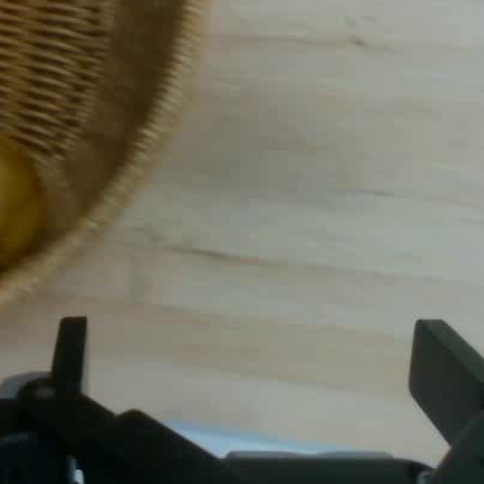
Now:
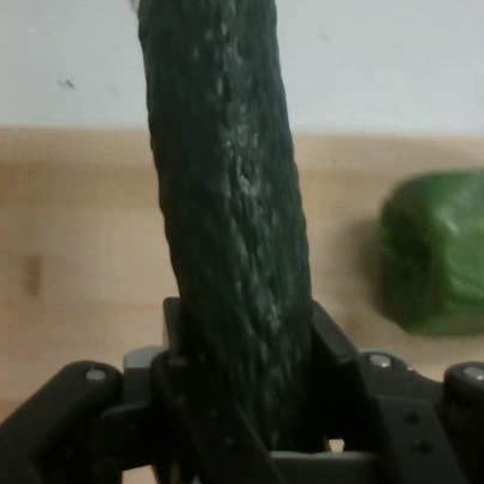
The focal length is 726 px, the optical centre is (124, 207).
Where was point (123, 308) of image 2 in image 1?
out of view
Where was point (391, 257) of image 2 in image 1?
out of view
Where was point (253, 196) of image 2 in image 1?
out of view
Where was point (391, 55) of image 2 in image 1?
out of view
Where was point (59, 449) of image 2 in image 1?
on the gripper
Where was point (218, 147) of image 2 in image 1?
out of view
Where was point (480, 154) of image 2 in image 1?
out of view
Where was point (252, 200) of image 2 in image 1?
out of view
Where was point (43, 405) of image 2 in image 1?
on the gripper
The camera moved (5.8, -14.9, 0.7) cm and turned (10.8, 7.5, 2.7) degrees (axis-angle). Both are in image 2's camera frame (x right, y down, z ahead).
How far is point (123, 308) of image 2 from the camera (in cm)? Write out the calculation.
Same point in image 1: out of view, so can't triangulate
Depth ~ 34.2 cm
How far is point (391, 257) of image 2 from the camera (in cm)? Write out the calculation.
Same point in image 1: out of view, so can't triangulate
Depth ~ 32.4 cm
